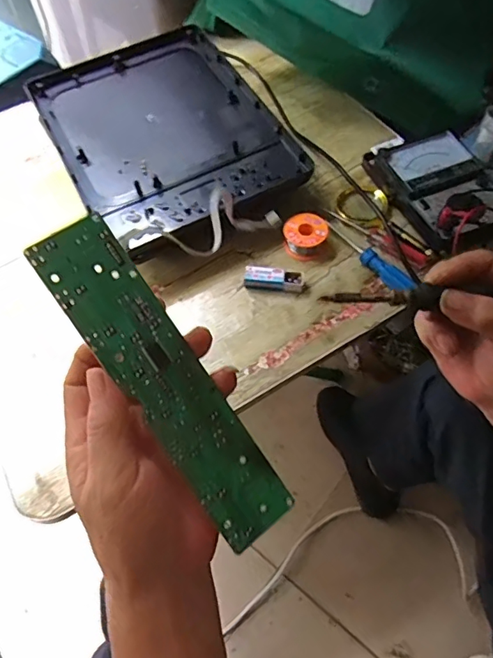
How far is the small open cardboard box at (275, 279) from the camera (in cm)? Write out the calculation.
Opposite edges: (243, 277), (305, 283)
Physical span: about 7.6 cm
Span in pixels = sqrt((305 - 243)^2 + (283 - 277)^2) = 62 px
Focal length: about 490 px
Distance from the camera = focal length * physical span / span in pixels = 490 * 7.6 / 62 = 60.1 cm
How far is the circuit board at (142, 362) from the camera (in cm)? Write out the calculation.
Opposite edges: (60, 231), (269, 529)
Physical span: about 20.8 cm
Span in pixels = sqrt((269 - 60)^2 + (529 - 231)^2) = 364 px
Distance from the camera = focal length * physical span / span in pixels = 490 * 20.8 / 364 = 28.0 cm
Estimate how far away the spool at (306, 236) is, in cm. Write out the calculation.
Opposite edges: (306, 212), (306, 261)
Physical span: about 6.2 cm
Span in pixels = 261 - 212 = 49 px
Distance from the camera = focal length * physical span / span in pixels = 490 * 6.2 / 49 = 62.0 cm
